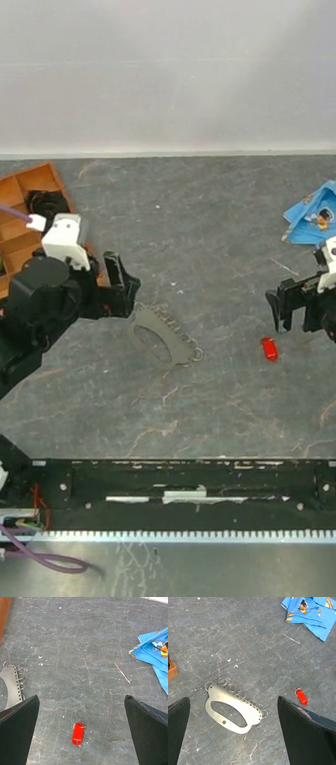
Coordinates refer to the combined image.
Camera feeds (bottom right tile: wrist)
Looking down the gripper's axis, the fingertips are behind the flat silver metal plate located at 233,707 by 10.6 centimetres.
